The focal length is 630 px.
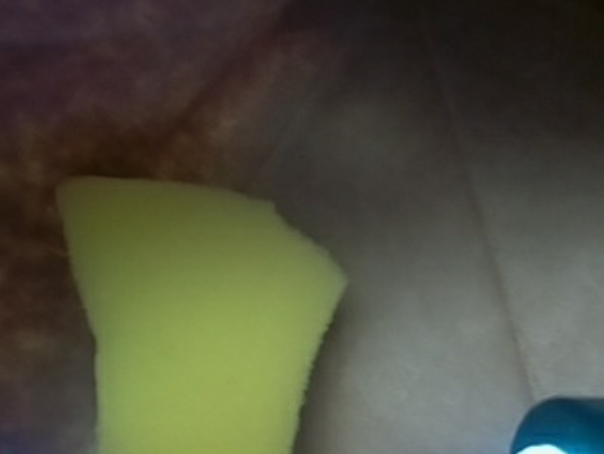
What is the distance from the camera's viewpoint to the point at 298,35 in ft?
0.406

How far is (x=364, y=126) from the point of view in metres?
0.119

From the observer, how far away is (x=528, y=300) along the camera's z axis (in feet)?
0.340

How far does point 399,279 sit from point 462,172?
2.1cm

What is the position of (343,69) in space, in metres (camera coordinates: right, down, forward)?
(0.008, -0.030, 0.122)

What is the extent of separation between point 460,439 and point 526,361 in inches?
0.63

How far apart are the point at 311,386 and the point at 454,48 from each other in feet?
0.217

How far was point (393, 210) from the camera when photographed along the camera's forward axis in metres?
0.113

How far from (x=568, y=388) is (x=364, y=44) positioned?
7.0 cm

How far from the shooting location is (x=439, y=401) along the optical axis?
0.103 metres

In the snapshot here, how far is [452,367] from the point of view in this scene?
10.4 cm

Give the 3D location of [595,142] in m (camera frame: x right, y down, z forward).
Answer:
(0.048, -0.014, 0.108)

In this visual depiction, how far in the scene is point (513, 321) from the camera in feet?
0.339

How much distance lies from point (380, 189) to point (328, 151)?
1.2 centimetres

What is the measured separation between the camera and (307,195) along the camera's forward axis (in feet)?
0.386

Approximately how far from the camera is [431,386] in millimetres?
104

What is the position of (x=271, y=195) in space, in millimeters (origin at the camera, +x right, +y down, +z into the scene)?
(-6, -6, 119)
